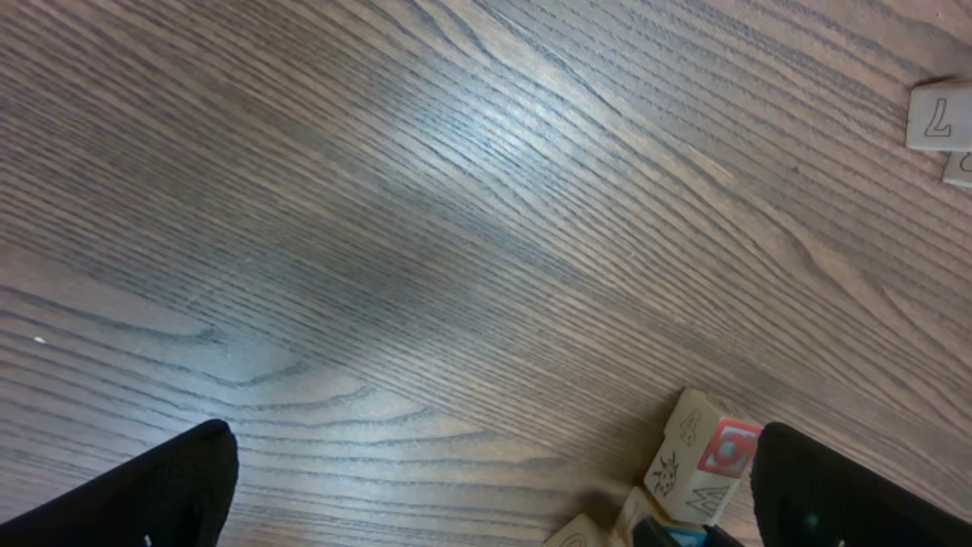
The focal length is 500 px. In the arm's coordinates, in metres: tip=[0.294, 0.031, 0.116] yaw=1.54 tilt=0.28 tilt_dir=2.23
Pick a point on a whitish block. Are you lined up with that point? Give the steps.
Whitish block: at (939, 111)
Where the gripper would land: (422, 272)
Offset right in the picture: about 0.241 m
Offset up in the picture: about 0.071 m
Picture right, in the arm's axes = (cos(yaw), sin(yaw)) = (cos(1.54), sin(1.54)) = (0.031, 1.000)
Picture up, in the arm's axes = (-sin(yaw), cos(yaw)) = (-1.000, 0.031)
Move = offset right * picture right + offset up * picture up = 0.241 * (0.031, 1.000) + 0.071 * (-1.000, 0.031) = (-0.064, 0.243) m
Goal = tip + move = (0.294, 0.031) + (-0.064, 0.243) = (0.230, 0.274) m
Length of the move = sqrt((-0.064)^2 + 0.243^2) = 0.251 m
Lined up (within 0.02 m)? 0.251 >= 0.02, so no
